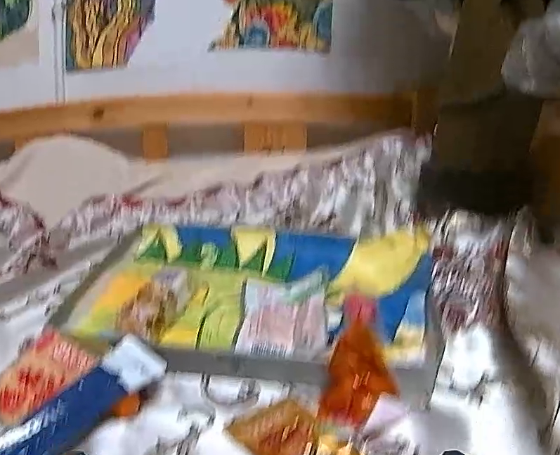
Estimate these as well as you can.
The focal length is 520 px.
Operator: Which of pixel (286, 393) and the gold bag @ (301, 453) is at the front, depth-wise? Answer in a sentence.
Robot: The gold bag @ (301, 453) is closest.
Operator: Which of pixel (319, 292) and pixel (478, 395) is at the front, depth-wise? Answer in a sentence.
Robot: Pixel (478, 395) is closest.
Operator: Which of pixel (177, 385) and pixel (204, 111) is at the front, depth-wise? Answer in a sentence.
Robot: Pixel (177, 385) is closest.
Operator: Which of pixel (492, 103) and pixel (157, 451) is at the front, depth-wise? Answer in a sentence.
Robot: Pixel (157, 451) is closest.
